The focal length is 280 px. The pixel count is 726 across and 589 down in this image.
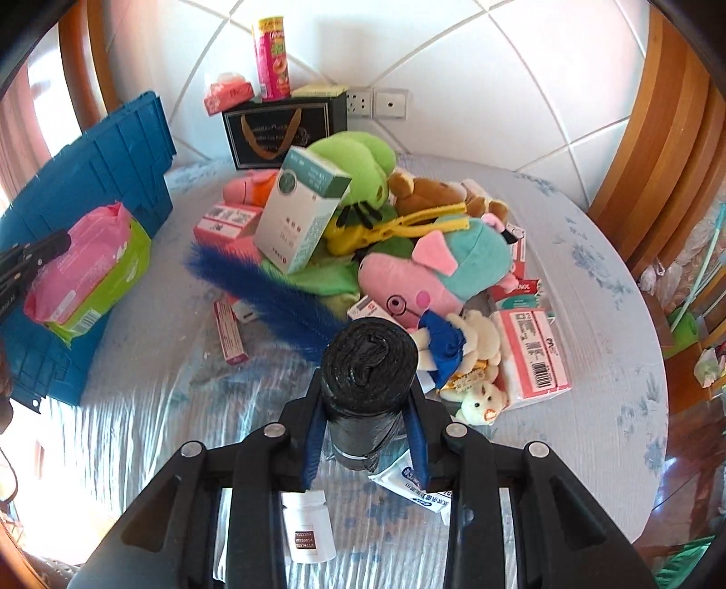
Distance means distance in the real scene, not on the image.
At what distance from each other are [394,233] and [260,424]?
28.5cm

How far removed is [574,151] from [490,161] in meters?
0.276

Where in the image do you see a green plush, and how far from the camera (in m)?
[358,167], 0.329 m

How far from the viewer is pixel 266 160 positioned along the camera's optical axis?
0.581 m

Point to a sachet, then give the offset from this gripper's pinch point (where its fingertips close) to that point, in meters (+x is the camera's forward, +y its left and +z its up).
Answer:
(408, 485), offset (0.106, -0.046, -0.143)

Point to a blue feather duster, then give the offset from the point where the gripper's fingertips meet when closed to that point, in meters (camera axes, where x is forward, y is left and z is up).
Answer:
[263, 290], offset (0.169, 0.111, 0.055)

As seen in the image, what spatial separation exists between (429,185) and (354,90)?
39.3cm

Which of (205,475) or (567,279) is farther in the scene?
(567,279)

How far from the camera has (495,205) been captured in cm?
34.9

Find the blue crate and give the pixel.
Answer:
(113, 167)

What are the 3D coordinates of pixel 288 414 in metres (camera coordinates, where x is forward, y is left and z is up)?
(0.087, 0.025, -0.036)

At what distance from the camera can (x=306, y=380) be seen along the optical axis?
0.323 metres

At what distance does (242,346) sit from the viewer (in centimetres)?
32.8

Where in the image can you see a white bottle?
(308,525)

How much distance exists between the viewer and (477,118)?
1.774 ft

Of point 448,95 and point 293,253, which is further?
point 448,95

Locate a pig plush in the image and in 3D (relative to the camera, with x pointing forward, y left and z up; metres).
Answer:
(421, 271), at (0.309, -0.067, 0.039)

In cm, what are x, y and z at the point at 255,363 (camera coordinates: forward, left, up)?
(33.3, 13.6, -7.3)

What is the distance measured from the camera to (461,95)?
0.498 metres

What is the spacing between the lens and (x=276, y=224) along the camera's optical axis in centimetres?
31.6

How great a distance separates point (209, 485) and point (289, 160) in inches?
12.18

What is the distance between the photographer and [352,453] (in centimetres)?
12.6

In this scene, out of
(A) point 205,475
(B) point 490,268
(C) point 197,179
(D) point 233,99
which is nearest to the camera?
(A) point 205,475
